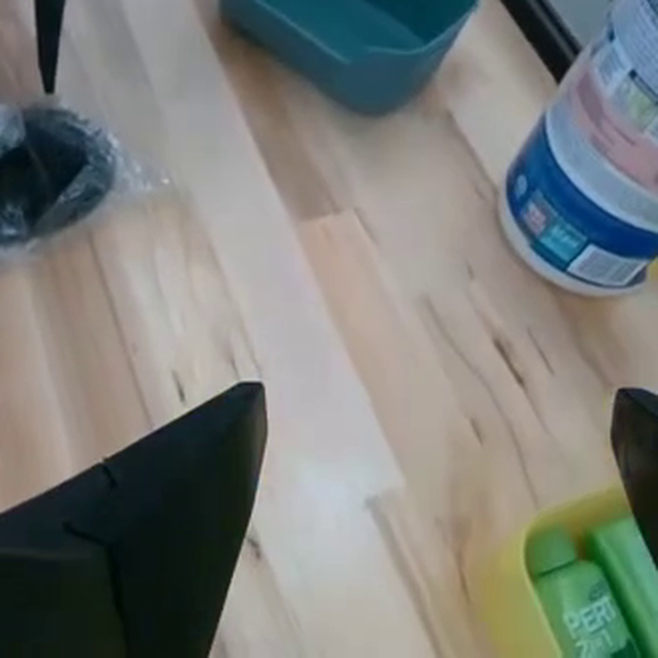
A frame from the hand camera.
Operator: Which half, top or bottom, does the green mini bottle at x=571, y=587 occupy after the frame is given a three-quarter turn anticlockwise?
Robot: Bottom
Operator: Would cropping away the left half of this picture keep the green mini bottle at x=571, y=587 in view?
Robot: Yes
